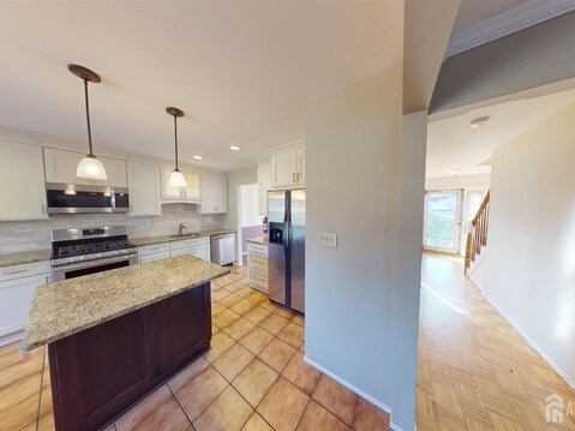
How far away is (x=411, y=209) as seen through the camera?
3.93 feet

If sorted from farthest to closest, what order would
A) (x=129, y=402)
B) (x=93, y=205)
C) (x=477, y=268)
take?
(x=477, y=268) → (x=93, y=205) → (x=129, y=402)

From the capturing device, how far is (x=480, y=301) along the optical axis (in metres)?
2.97

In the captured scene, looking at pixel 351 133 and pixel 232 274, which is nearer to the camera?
pixel 351 133

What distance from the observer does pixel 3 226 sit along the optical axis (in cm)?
237

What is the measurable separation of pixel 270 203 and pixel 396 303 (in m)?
1.87

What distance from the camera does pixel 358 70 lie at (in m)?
1.32

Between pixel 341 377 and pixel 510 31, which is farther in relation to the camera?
pixel 341 377

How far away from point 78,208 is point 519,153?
5.53 metres

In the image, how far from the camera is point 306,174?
175cm

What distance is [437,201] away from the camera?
5867mm

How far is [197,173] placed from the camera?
395 cm

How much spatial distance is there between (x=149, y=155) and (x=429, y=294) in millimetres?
4969

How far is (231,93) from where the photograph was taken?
1573mm

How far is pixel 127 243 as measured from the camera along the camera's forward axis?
120 inches

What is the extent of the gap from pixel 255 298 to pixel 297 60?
9.36 feet

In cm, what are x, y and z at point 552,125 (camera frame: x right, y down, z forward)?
(251, -85, 192)

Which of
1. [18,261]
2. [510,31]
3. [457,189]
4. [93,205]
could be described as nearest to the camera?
[510,31]

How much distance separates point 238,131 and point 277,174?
0.70 meters

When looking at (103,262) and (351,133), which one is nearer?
(351,133)

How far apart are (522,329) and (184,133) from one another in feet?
14.5

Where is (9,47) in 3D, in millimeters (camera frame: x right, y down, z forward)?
(-1551, -937, 1138)

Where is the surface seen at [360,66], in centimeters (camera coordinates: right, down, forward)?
(46, -94, 129)
